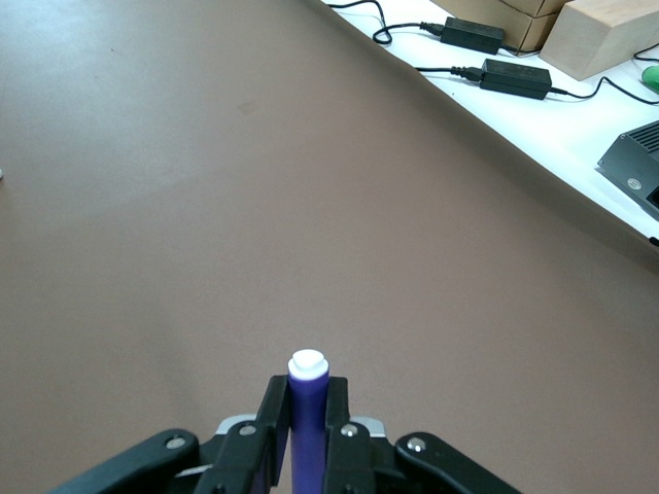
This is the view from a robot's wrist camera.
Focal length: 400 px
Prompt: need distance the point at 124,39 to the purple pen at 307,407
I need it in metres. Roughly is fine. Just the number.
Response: 0.70

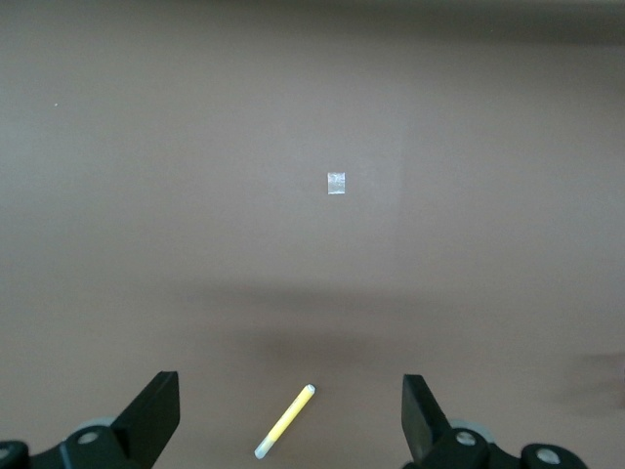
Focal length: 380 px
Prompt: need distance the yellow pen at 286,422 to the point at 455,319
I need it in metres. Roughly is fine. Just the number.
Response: 0.28

